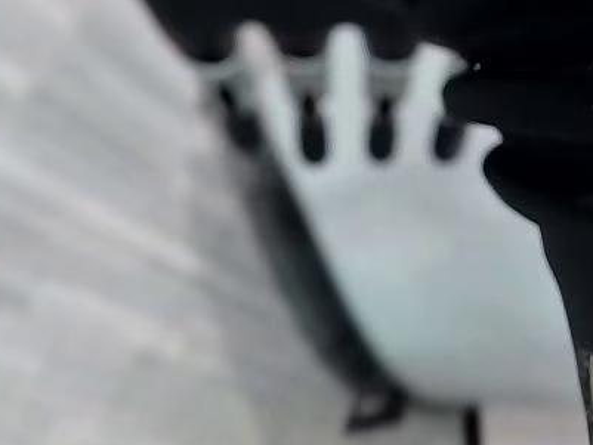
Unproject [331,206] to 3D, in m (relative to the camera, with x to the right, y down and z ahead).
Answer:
(0.047, -0.021, 0.605)

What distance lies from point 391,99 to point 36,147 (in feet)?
1.708

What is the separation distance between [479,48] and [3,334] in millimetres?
529

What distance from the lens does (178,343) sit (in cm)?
60.0

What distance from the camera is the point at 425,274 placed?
0.557 metres

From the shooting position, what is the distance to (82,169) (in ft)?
1.957

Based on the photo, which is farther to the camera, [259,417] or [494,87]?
[259,417]

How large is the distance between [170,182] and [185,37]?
1.921 feet

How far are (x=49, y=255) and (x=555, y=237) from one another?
0.551m

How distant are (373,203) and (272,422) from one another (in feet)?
1.114

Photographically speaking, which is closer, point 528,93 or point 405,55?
point 528,93

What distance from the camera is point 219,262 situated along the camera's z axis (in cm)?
68.3

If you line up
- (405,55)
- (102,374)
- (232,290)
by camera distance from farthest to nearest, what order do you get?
(232,290)
(102,374)
(405,55)

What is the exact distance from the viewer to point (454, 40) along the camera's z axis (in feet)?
0.245

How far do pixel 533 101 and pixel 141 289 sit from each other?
57.7cm

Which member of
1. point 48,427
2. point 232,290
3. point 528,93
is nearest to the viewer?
point 528,93

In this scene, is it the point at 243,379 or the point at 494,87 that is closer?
the point at 494,87

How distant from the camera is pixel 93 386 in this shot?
20.52 inches

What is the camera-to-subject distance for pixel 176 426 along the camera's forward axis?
22.16 inches

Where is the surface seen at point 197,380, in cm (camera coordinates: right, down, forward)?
(-12.0, 19.8, 59.9)

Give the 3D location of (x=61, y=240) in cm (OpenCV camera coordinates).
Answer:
(-25.0, 2.0, 55.1)

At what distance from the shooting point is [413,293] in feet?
1.876

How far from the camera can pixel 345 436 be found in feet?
2.448
